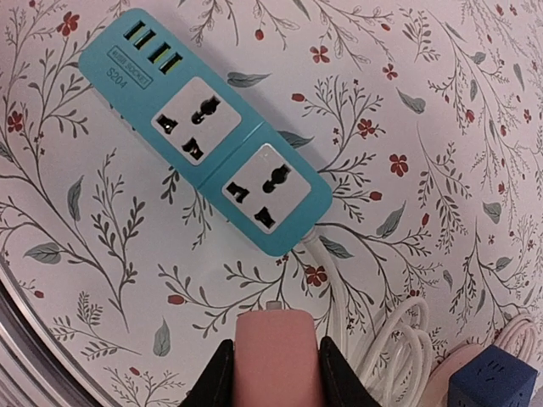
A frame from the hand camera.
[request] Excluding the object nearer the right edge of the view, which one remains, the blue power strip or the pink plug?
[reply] The blue power strip
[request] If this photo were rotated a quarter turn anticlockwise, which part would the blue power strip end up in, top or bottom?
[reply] Bottom
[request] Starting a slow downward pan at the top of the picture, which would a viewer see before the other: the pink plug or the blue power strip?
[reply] The blue power strip
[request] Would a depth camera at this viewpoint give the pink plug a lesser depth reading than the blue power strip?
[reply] Yes
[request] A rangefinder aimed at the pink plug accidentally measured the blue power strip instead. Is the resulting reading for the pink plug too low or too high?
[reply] Too high
